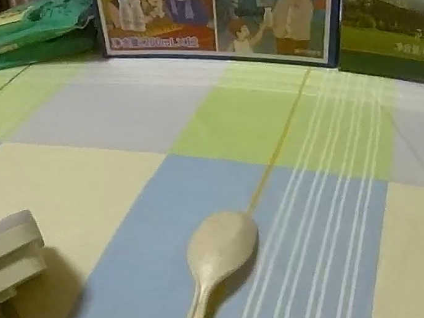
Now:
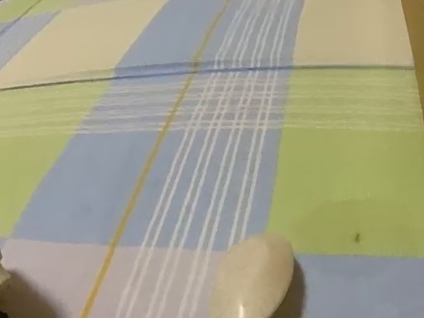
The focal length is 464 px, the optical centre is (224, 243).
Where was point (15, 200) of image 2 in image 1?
out of view
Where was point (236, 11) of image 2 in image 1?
[263, 243]
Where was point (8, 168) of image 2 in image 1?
out of view
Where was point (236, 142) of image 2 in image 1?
out of view
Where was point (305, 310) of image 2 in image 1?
out of view
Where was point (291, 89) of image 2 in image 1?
out of view
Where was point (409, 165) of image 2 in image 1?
out of view
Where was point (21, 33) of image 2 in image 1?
out of view
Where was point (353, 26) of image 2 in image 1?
out of view
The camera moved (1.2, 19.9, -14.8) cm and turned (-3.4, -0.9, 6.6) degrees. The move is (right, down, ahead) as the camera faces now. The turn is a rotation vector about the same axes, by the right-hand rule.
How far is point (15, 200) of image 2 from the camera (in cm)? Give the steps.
Same point in image 1: out of view, so can't triangulate
Depth ~ 26.7 cm
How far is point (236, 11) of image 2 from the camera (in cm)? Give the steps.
Same point in image 1: (263, 243)
Lens distortion: too large to triangulate
Depth ~ 39.4 cm
